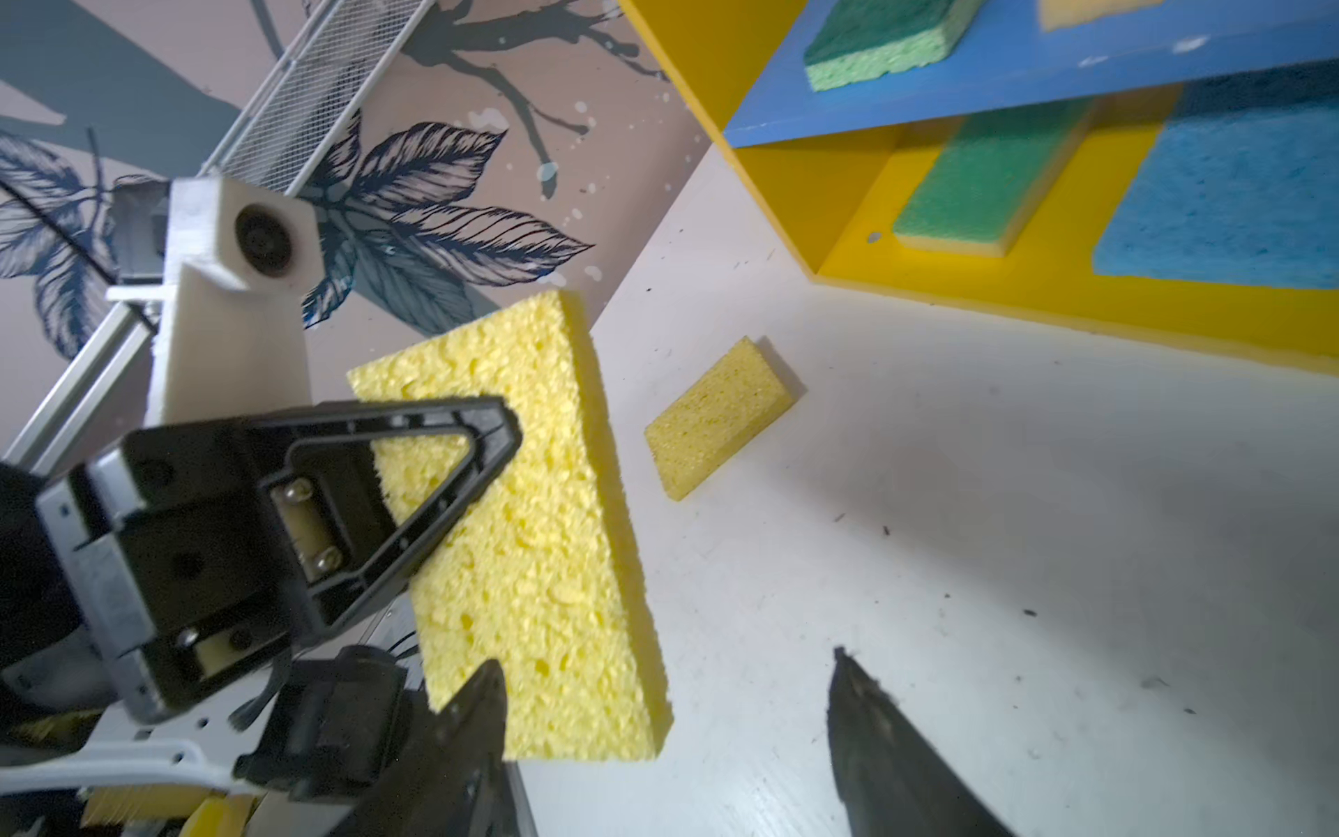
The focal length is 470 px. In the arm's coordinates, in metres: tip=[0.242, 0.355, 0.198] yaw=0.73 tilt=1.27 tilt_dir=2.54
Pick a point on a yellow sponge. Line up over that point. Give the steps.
Yellow sponge: pixel (736, 399)
Going straight down, the gripper lands at: (927, 769)
Error right in the image ≈ -0.056 m
Error up in the image ≈ 0.224 m
Image right, in the arm's axes = (cos(yaw), sin(yaw)) = (cos(0.73), sin(0.73)) = (0.745, 0.667)
Image up, in the arm's axes = (-sin(yaw), cos(yaw)) = (-0.667, 0.745)
Move = error right × image right + error up × image up = -0.056 × (0.745, 0.667) + 0.224 × (-0.667, 0.745) = (-0.191, 0.130) m
Goal = tip + move = (0.242, 0.355) + (-0.191, 0.130) = (0.051, 0.485) m
Distance to move = √((-0.191)² + 0.130²) = 0.231 m
Lined up already (within 0.02 m)? 0.231 ≥ 0.02, so no
